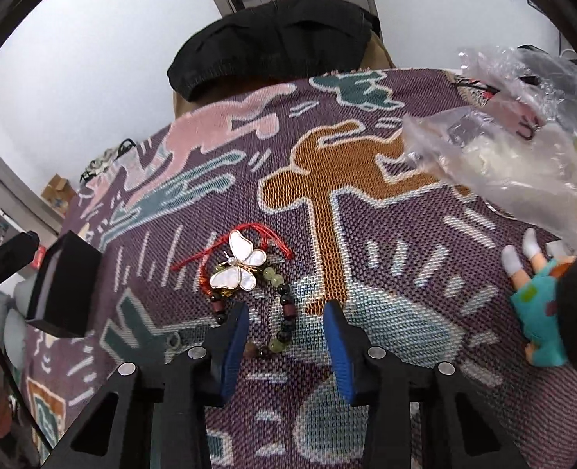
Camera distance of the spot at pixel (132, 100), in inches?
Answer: 48.6 inches
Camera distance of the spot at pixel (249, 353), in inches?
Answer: 5.0 inches
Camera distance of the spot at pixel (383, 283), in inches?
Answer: 5.2 inches
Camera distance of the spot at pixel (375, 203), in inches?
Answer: 6.5 inches
